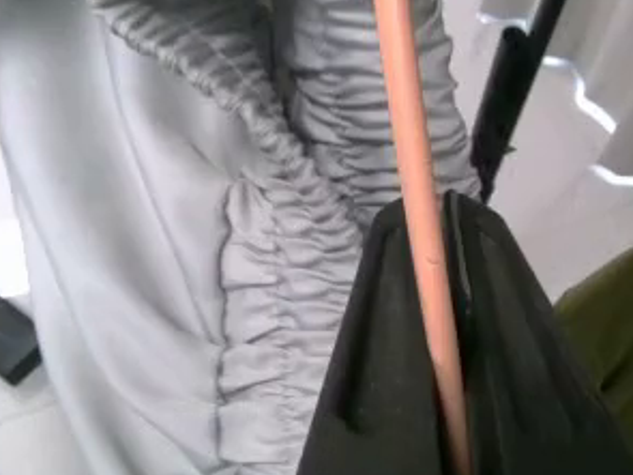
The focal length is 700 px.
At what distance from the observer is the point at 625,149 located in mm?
1419

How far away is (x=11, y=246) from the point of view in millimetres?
1328

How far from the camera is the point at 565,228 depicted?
56.43 inches

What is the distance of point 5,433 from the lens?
1.147 meters

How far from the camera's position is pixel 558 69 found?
1652 mm

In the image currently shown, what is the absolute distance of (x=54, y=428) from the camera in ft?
3.784

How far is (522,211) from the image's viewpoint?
1455 mm

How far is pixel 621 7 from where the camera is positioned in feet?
4.485

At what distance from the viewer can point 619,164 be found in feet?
4.767
